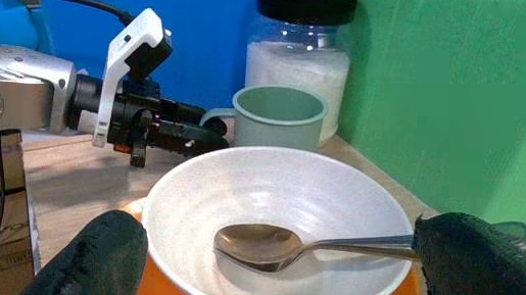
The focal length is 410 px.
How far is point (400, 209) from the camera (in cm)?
26.5
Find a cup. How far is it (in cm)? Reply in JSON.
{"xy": [292, 126], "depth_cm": 33.8}
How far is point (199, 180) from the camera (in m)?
0.300
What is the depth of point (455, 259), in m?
0.082
